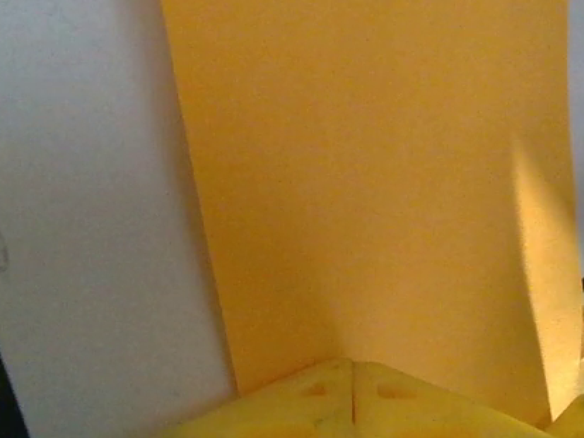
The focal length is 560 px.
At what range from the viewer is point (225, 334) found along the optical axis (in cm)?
8.4

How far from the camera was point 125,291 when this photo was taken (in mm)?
75

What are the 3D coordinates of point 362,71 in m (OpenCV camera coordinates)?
(0.012, -0.025, 0.093)

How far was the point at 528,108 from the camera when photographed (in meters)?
0.120

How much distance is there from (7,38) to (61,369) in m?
0.040

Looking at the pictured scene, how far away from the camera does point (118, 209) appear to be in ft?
0.241

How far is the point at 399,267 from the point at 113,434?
5.3 cm

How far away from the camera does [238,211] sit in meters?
0.083

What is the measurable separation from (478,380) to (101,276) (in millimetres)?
83

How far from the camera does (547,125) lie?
0.411 ft

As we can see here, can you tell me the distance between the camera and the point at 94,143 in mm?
71

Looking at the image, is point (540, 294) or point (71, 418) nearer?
point (71, 418)

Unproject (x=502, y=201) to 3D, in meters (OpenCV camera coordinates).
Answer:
(0.046, -0.004, 0.118)

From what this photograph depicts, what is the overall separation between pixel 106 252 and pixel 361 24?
0.054 metres

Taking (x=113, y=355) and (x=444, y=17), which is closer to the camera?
(x=113, y=355)

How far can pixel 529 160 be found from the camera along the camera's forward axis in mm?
122

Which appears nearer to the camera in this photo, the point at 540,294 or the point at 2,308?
the point at 2,308

